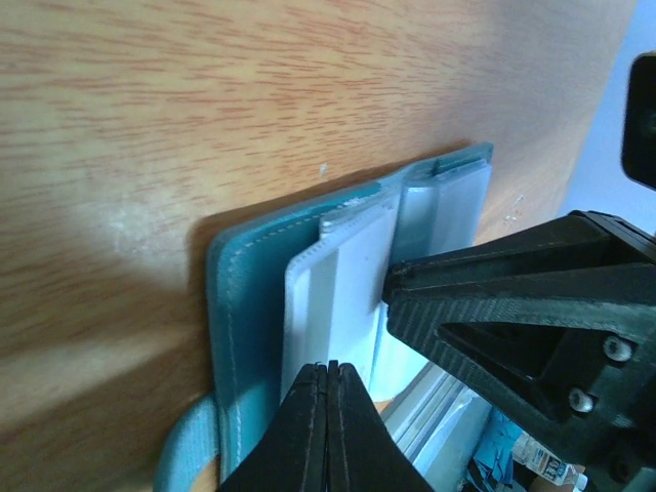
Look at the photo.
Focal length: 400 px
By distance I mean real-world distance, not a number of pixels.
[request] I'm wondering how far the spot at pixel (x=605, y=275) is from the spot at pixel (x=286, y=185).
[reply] 3.8 inches
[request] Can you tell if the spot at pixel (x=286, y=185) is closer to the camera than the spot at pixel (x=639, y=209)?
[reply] yes
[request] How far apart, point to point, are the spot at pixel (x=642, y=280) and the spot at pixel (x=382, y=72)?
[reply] 3.6 inches
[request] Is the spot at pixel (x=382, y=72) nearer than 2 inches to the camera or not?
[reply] no
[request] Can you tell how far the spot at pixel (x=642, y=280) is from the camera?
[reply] 4.4 inches
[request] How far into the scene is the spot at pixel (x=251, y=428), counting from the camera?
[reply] 4.0 inches
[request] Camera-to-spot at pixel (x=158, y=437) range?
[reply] 3.3 inches
